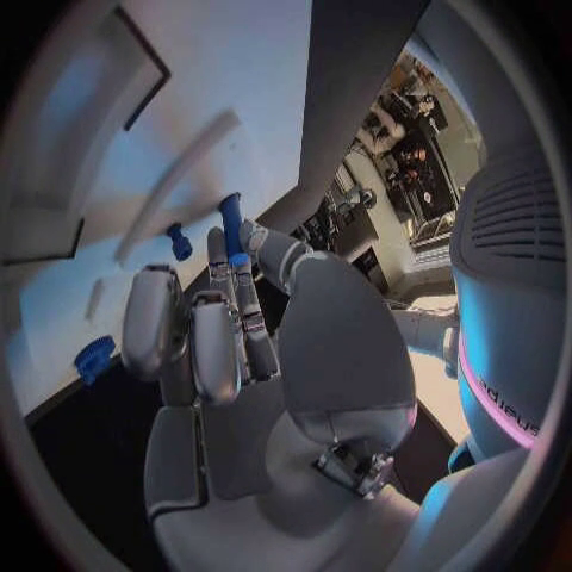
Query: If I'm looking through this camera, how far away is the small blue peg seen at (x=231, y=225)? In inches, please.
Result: 4.7 in
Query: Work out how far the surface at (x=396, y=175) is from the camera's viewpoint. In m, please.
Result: 2.043 m
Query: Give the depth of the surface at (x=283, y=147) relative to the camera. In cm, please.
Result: 11.9 cm
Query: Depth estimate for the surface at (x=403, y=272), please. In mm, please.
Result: 3063 mm
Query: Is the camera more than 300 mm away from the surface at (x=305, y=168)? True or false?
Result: False
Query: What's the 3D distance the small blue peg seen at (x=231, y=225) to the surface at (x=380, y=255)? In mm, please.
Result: 3630 mm
